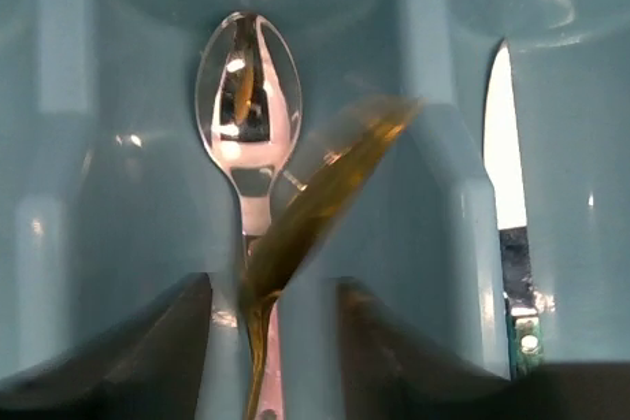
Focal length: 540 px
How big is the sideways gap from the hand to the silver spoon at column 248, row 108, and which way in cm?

Close to 1.1 centimetres to the left.

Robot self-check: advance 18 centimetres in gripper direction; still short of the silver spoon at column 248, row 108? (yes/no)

no

